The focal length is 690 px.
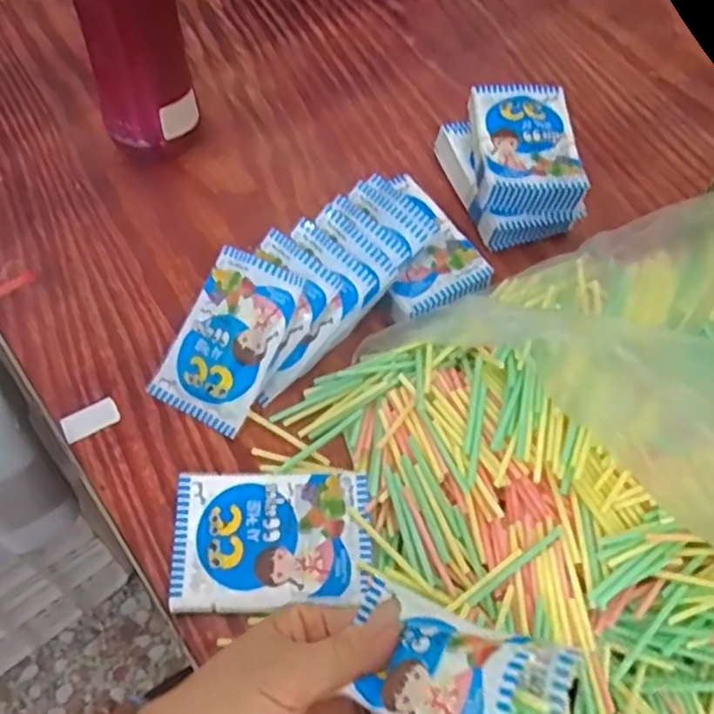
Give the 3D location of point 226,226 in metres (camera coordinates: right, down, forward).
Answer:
(-0.094, -0.094, 0.499)

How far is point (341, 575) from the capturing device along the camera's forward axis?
36.4 cm

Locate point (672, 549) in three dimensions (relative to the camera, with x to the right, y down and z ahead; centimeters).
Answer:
(16.1, 9.9, 35.5)

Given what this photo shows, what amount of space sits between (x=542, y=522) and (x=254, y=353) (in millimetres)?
189

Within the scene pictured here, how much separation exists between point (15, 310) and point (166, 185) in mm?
138

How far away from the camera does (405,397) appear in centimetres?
40.9

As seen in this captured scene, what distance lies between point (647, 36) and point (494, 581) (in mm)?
541

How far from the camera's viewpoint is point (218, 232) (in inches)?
19.48

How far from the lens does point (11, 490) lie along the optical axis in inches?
19.18

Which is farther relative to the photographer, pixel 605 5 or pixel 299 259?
pixel 605 5

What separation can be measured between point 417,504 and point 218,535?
10.8cm

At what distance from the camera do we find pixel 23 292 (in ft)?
1.510

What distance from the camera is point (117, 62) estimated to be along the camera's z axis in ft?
1.517

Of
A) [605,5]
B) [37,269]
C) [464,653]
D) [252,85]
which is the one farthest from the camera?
[605,5]

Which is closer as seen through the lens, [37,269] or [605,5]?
[37,269]

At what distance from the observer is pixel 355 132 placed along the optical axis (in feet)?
1.801

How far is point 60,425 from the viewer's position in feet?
1.354

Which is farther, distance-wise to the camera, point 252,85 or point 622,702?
point 252,85

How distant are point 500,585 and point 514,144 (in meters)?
0.304

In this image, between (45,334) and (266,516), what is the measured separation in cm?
19.0

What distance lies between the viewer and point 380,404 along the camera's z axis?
1.329ft

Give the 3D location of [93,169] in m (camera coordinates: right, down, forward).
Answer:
(-0.196, -0.140, 0.516)

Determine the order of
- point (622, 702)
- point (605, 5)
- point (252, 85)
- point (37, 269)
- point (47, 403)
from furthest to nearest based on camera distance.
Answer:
point (605, 5), point (252, 85), point (37, 269), point (47, 403), point (622, 702)
